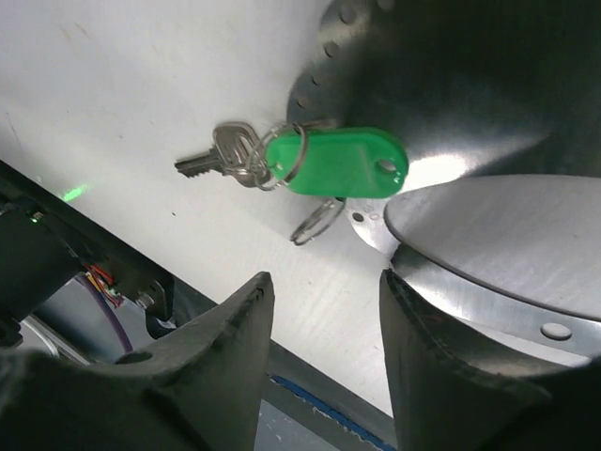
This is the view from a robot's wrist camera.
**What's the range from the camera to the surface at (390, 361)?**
The depth is 11.9 centimetres.

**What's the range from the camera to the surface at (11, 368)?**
The depth is 3.4 centimetres.

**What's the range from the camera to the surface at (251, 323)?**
The depth is 10.3 centimetres.

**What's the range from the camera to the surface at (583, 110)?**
The depth is 8.1 centimetres.

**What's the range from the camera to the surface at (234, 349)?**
The depth is 8.6 centimetres.

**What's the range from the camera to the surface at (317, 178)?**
The depth is 12.8 centimetres.

